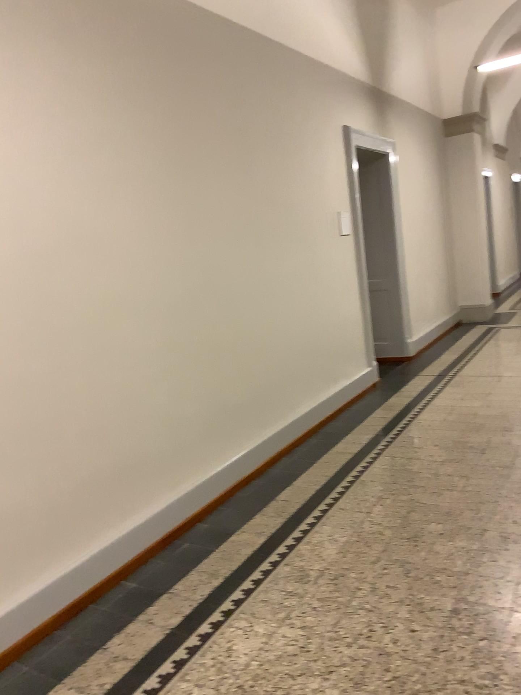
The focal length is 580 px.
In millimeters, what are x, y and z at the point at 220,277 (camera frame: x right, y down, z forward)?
(-247, -395, 3611)

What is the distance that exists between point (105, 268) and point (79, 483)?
1.02 meters

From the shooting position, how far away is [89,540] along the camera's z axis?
8.72ft

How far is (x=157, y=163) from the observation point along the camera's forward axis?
3.15m

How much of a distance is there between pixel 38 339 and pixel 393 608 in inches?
72.7

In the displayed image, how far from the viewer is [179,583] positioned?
2658mm

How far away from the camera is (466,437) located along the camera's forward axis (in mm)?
4043

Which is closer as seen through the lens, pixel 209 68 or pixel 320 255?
pixel 209 68

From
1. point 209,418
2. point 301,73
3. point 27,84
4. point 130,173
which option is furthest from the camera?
point 301,73

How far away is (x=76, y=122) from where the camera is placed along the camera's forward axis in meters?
2.68

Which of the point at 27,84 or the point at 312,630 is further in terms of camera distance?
the point at 27,84

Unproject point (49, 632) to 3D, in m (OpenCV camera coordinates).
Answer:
(-0.87, 1.21, 2.38)

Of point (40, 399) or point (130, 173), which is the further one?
point (130, 173)

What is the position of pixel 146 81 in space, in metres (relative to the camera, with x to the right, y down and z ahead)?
(-0.60, -1.39, 3.09)

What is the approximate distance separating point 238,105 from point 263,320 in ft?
4.74

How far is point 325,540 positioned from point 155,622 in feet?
3.08

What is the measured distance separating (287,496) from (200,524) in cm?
56

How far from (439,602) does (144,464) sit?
1542mm

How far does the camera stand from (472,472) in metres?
3.47

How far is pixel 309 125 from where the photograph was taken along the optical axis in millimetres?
4730

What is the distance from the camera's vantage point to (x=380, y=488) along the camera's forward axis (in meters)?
3.42

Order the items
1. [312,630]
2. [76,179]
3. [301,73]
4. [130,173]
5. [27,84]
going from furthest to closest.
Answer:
[301,73] > [130,173] > [76,179] > [27,84] > [312,630]

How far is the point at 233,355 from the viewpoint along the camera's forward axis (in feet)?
12.2
